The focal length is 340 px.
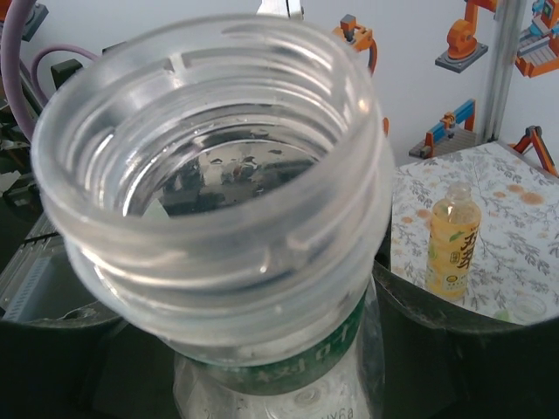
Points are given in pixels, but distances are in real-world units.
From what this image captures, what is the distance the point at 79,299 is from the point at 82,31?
1.795 feet

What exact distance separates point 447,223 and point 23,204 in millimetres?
1291

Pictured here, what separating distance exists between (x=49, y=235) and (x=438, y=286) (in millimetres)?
1002

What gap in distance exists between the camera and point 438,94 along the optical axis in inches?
33.32

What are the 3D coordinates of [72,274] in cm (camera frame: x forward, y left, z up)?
(80.9, 49.7, -15.8)

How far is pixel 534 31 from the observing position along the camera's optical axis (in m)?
0.715

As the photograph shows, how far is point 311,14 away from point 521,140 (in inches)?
23.25

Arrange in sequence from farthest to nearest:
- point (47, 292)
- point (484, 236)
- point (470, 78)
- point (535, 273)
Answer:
point (470, 78) > point (47, 292) > point (484, 236) > point (535, 273)

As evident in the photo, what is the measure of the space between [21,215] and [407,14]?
1.241m

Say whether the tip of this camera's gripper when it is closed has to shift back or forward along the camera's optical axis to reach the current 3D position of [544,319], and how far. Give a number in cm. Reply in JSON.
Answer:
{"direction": "back", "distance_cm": 11.5}

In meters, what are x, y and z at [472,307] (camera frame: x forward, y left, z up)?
(0.535, -0.301, -0.156)

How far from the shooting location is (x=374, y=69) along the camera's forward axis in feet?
2.569

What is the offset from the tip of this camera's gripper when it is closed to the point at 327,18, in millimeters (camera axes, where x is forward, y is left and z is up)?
(554, -96, 410)

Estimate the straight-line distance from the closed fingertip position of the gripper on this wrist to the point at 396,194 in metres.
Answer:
0.695

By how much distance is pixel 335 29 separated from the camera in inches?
28.28

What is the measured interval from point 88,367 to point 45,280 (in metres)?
0.954

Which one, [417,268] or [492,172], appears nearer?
[417,268]

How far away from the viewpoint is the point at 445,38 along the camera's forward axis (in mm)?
765

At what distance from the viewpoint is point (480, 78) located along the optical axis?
83.7 cm

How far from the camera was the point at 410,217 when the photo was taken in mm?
720

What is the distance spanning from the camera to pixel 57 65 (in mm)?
414

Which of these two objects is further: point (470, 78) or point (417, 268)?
point (470, 78)

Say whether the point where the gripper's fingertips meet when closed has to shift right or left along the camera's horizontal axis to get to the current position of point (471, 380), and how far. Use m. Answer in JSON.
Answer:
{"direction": "right", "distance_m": 0.020}

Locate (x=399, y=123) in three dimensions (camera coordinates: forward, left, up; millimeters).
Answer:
(879, -304, 217)

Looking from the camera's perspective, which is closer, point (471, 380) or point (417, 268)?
point (471, 380)

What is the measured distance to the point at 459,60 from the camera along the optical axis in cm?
80.1

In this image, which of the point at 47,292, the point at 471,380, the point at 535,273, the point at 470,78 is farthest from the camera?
the point at 470,78
